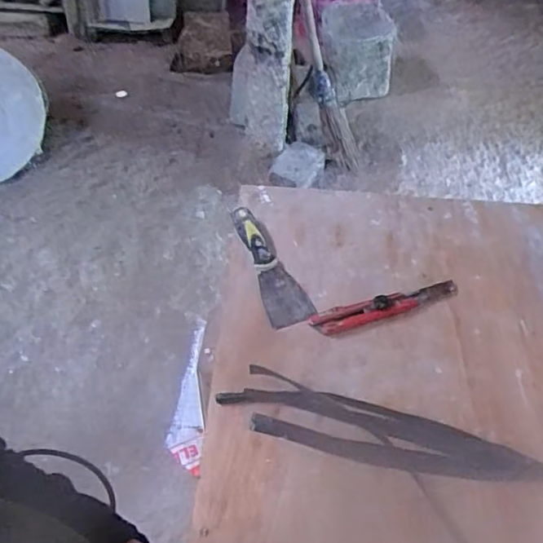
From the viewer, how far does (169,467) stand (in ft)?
4.53

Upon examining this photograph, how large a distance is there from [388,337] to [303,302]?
111 millimetres

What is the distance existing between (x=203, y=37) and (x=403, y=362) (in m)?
2.19

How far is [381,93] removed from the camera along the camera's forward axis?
2414 millimetres

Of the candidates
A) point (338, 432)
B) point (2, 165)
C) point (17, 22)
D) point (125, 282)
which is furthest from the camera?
point (17, 22)

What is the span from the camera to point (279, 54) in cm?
174.5

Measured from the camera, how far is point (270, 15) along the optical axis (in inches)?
65.29

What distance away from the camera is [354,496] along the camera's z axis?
0.57 metres

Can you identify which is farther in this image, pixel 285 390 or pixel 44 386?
pixel 44 386

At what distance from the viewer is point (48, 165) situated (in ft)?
6.55

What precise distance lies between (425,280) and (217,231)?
1.23 m

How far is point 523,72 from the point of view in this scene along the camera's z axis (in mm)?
2510

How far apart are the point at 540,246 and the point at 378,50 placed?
1.70 metres

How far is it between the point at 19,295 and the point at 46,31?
4.841 feet

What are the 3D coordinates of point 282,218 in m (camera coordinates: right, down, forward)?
(0.015, -0.074, 0.808)

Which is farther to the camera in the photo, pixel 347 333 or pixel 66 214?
pixel 66 214

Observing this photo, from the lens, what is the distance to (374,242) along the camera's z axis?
0.78 meters

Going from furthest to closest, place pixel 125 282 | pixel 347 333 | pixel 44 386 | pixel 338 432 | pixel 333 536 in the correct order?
pixel 125 282 > pixel 44 386 > pixel 347 333 > pixel 338 432 > pixel 333 536

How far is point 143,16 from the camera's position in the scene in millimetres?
2497

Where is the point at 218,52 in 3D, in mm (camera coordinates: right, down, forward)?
(-227, -929, 2463)

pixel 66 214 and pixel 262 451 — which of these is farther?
pixel 66 214

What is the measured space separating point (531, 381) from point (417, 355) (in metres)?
0.13

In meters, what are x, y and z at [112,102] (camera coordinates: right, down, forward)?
(-0.650, -0.693, 2.378)
